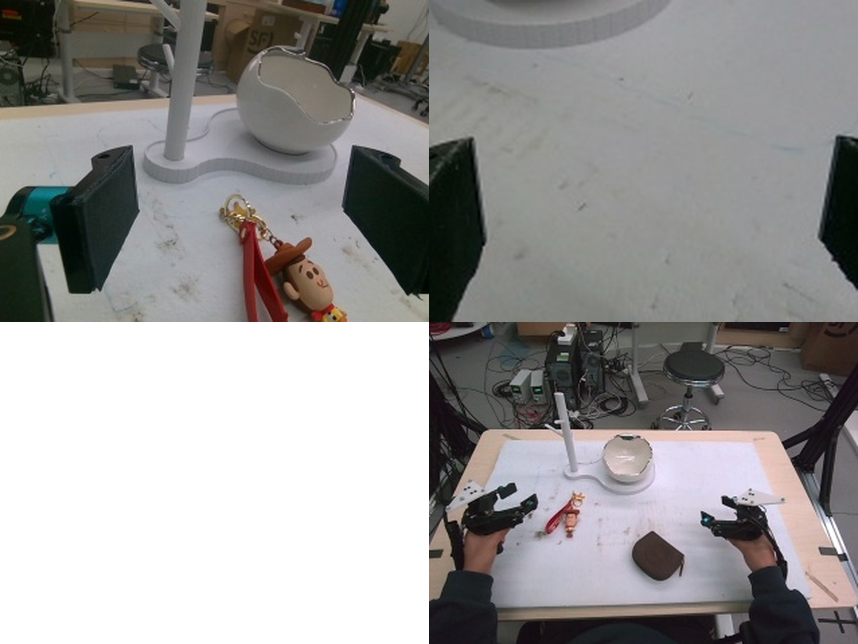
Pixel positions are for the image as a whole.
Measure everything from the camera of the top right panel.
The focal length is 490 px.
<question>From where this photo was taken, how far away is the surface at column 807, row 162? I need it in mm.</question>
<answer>217 millimeters</answer>
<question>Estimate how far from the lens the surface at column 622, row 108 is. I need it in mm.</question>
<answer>244 millimeters</answer>
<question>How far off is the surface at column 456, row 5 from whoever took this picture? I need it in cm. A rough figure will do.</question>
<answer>29 centimeters</answer>
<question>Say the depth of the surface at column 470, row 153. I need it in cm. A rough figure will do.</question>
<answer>11 centimeters</answer>
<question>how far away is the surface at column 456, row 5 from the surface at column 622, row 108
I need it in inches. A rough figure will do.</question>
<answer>5 inches</answer>
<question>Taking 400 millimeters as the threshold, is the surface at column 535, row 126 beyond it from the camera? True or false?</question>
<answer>False</answer>
